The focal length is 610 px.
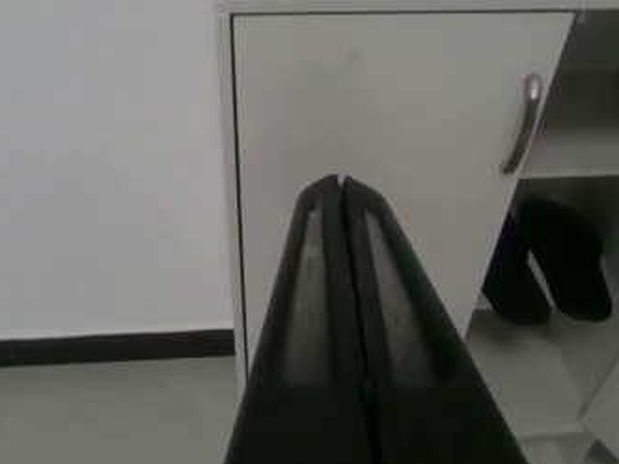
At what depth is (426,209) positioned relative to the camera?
564mm

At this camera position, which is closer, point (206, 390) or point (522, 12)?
point (522, 12)

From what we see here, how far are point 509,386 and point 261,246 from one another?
60.3 cm

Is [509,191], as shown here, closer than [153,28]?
Yes

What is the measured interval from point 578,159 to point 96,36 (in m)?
0.565

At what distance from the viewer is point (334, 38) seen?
427mm

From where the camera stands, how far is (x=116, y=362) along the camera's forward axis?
3.653ft

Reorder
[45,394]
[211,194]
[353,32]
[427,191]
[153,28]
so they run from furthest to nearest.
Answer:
[45,394] → [211,194] → [153,28] → [427,191] → [353,32]

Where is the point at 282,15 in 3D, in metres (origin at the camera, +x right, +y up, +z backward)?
(-0.019, 0.145, -0.408)

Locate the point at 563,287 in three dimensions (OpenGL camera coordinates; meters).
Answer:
(0.340, -0.075, -0.832)

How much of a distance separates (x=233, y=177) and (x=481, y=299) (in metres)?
0.470

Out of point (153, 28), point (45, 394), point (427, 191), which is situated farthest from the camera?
point (45, 394)

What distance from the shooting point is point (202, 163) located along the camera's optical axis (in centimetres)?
85.4

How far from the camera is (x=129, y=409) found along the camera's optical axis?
3.475 feet

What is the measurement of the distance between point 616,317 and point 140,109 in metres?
0.702

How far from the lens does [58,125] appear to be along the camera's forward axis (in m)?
0.790

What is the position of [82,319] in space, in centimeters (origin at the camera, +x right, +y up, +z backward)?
(-39.5, -15.2, -105.0)

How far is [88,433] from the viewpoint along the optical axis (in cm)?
102.6

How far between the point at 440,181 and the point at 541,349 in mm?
609

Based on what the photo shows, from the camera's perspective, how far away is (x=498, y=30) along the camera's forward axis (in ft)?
1.471

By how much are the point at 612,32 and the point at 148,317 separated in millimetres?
836

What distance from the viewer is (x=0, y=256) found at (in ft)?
3.060

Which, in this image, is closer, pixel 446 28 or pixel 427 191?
pixel 446 28
